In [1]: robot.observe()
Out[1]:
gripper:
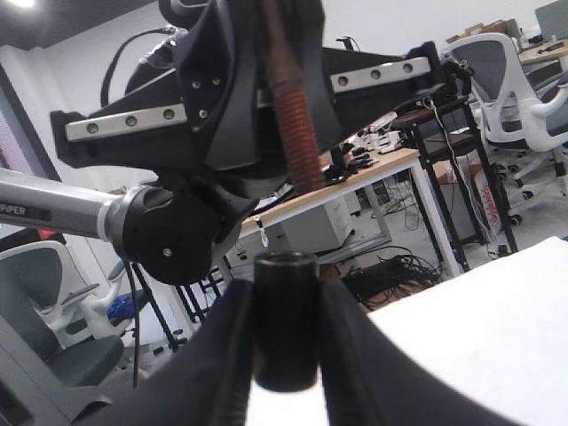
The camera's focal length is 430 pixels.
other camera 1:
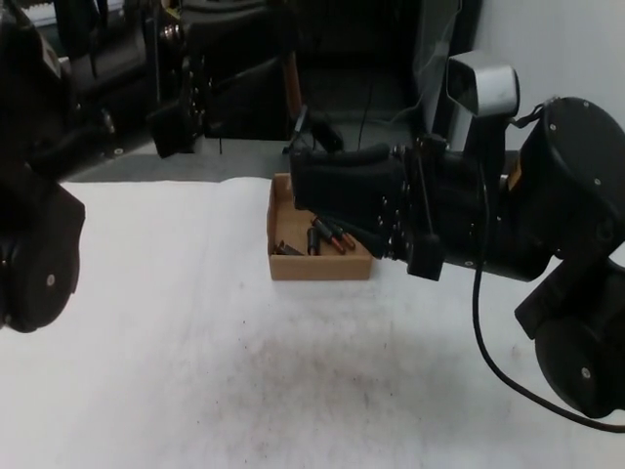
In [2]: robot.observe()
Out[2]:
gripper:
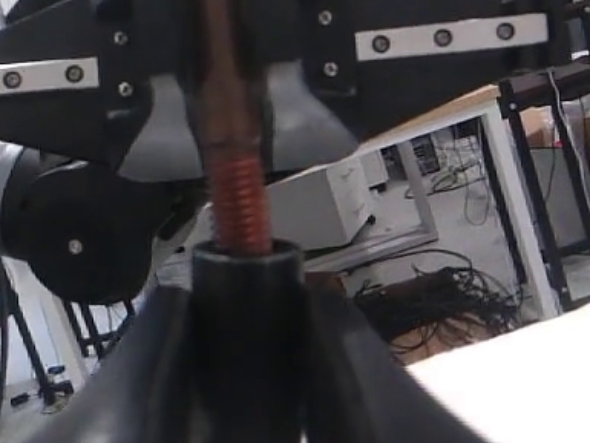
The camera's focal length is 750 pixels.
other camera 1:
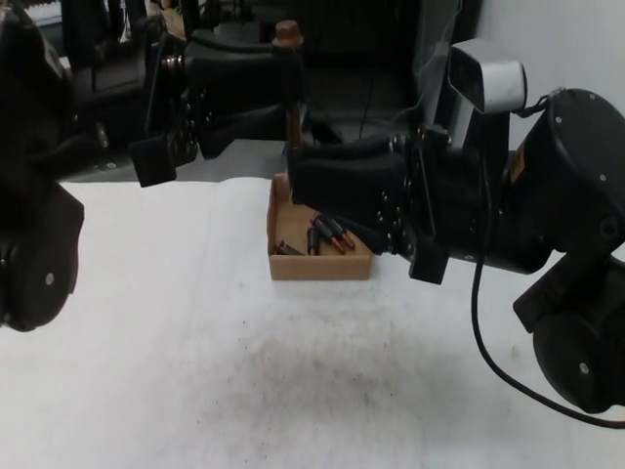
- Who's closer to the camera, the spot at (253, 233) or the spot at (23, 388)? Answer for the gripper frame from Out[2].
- the spot at (253, 233)
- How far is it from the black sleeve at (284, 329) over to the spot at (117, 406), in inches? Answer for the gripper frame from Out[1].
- 2.0 inches
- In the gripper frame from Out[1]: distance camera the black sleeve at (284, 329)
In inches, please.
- 4.3 inches
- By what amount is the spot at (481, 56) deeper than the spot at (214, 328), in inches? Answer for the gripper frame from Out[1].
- 79.4 inches
